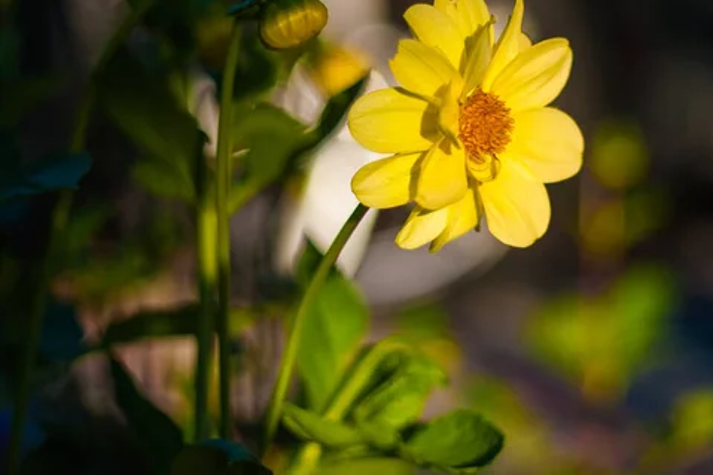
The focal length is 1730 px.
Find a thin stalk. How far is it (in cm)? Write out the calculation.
Position in the image: (224, 225)
Endpoints: (224, 437), (235, 20)
Apparent size = √((235 − 224)² + (437 − 20)²) = 417 px
Real size ≈ 13.6 cm
Depth = focal length × real size / apparent size = 1730 × 13.6 / 417 = 56.4 cm
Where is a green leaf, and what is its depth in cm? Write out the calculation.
Position in the image: (329, 332)
Endpoints: (319, 252), (320, 411)
Apparent size = √((320 − 319)² + (411 − 252)²) = 159 px
Real size ≈ 5.8 cm
Depth = focal length × real size / apparent size = 1730 × 5.8 / 159 = 63.1 cm
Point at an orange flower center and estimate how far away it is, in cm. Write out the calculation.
Position in the image: (484, 125)
Endpoints: (484, 93), (484, 161)
Apparent size = 161 − 93 = 68 px
Real size ≈ 2.2 cm
Depth = focal length × real size / apparent size = 1730 × 2.2 / 68 = 56.0 cm
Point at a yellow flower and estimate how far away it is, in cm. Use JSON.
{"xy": [468, 127], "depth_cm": 55.1}
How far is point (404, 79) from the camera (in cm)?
54.0
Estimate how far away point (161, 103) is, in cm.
61.0
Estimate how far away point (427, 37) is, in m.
0.543
